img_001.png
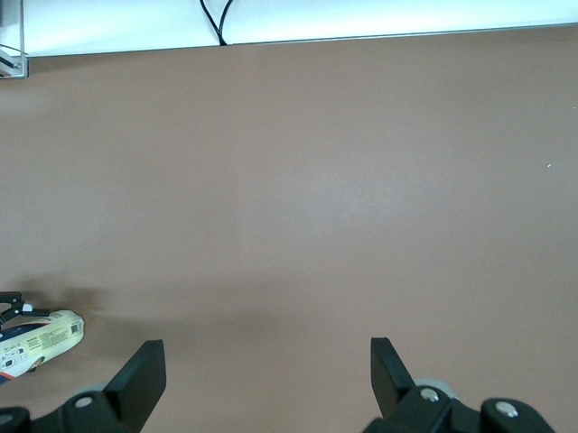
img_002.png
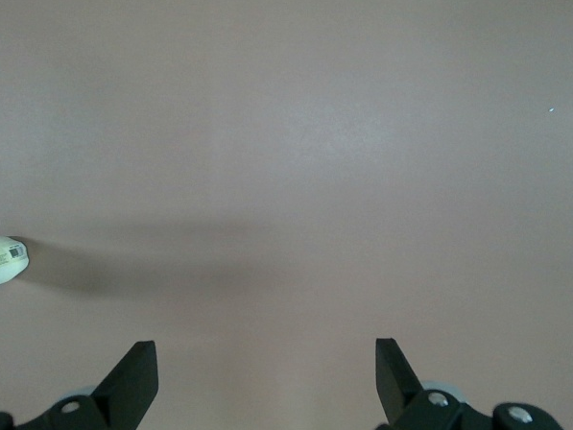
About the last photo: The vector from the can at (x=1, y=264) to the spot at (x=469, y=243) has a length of 75.5 cm.
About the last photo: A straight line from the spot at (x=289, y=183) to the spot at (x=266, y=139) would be 8.4 cm long.
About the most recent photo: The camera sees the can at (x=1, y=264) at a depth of 54.9 cm.
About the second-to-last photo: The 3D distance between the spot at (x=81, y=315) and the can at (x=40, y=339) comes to 12.6 cm.
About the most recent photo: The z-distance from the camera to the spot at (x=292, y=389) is 68.0 cm.
